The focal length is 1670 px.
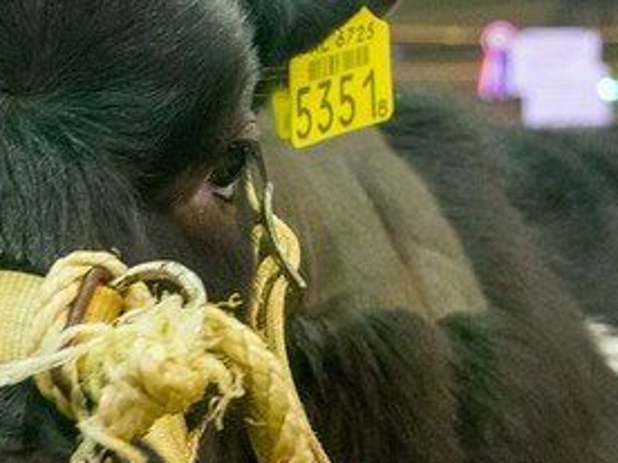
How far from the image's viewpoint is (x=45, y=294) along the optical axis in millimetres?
1385

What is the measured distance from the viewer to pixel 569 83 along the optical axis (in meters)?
6.36

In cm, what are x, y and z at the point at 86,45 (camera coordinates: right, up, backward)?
(-22, 18, -161)

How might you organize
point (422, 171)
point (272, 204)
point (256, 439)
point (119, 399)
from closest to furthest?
point (119, 399) → point (256, 439) → point (272, 204) → point (422, 171)

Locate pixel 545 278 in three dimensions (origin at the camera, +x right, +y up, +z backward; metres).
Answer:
(0.35, -0.07, -2.49)

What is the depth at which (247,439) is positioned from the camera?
188cm

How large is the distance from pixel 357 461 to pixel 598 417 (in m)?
0.47

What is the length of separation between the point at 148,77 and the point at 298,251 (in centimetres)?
41

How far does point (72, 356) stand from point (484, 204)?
1316 millimetres

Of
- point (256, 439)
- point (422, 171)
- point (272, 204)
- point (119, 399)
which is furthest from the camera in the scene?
point (422, 171)

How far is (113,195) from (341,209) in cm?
69

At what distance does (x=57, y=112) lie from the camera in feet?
5.12

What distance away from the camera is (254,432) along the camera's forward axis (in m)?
1.60

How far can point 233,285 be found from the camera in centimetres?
179

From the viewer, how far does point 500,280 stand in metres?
2.37

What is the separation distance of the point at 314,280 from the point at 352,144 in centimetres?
42

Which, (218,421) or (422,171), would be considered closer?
(218,421)

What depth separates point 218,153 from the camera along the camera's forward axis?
1.74 meters

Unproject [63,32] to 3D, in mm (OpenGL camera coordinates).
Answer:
(-237, 192, -1607)

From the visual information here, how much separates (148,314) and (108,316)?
6cm

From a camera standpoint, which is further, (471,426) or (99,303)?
(471,426)

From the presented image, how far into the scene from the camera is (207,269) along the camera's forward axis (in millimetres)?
1741

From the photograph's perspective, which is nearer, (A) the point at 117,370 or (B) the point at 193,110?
(A) the point at 117,370
